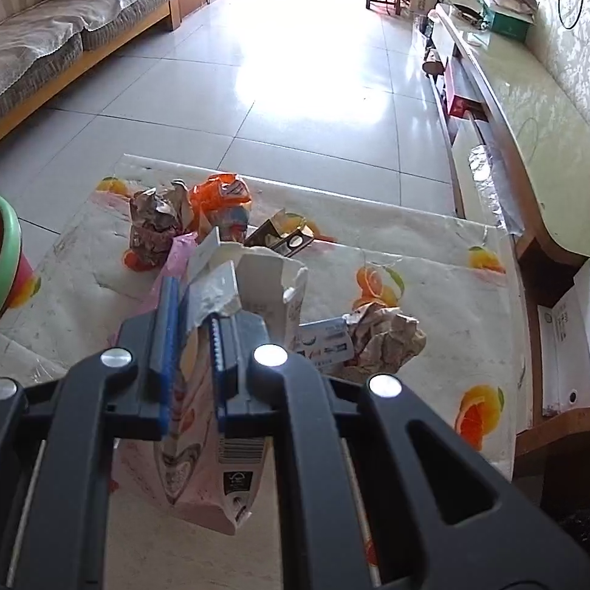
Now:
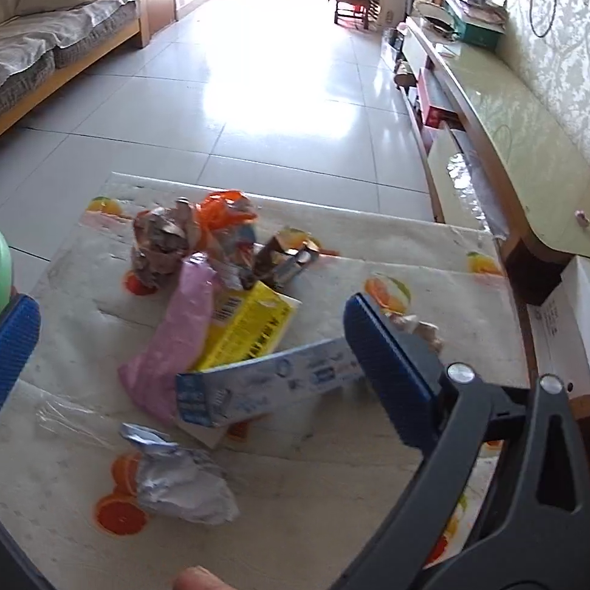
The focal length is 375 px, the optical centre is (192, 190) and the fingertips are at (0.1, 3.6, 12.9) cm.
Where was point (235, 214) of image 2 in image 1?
[228, 196]
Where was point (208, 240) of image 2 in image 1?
[200, 221]
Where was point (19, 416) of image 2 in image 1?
[15, 378]
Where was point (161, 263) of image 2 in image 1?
[153, 241]
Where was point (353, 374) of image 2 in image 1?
[328, 360]
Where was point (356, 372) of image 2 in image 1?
[330, 358]
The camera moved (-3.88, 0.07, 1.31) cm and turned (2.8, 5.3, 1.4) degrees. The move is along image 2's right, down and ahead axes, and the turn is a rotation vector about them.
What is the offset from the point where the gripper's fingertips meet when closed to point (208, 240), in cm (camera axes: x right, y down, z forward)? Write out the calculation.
Match in image 1: (200, 221)
Lens distortion: small
Without the rotation = (200, 221) rotated by (-2.8, -5.3, -1.4) degrees = (166, 240)
Disparity in x = 166 - 208 = -42 px
Pixels from centre = 166 - 192 = -26 px
Depth = (focal length × move right - pixels from centre × move ahead) / disparity = (375 × (-3.88) - (-26) × 1.31) / (-42) = (-1455 - (-34.06)) / (-42) = -1420.94 / (-42) = 33.8 cm
Right of the camera = (x - centre x) × depth / focal length = (208 - 192) × 33.8 / 375 = 1.4 cm
Down from the camera = (y - centre y) × depth / focal length = (240 - 190) × 33.8 / 375 = 4.5 cm
From the fingertips = (right, down, depth) - fingertips = (1.4, 4.5, 33.8) - (0.1, 3.6, 12.9) = (1.3, 0.9, 20.9) cm
Is that point where the fingertips would close? no
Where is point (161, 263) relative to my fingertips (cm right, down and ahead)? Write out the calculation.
Match in image 1: (153, 241)
Lens distortion: small
Without the rotation = (153, 241) rotated by (-2.8, -5.3, -1.4) degrees = (119, 262)
Disparity in x = 119 - 161 = -42 px
Pixels from centre = 119 - 192 = -73 px
Depth = (focal length × move right - pixels from centre × move ahead) / disparity = (375 × (-3.88) - (-73) × 1.31) / (-42) = (-1455 - (-95.63)) / (-42) = -1359.37 / (-42) = 32.4 cm
Right of the camera ≈ -2.8 cm
Down from the camera ≈ 6.4 cm
From the fingertips = (right, down, depth) - fingertips = (-2.8, 6.4, 32.4) - (0.1, 3.6, 12.9) = (-2.9, 2.8, 19.5) cm
Is that point where the fingertips would close? no
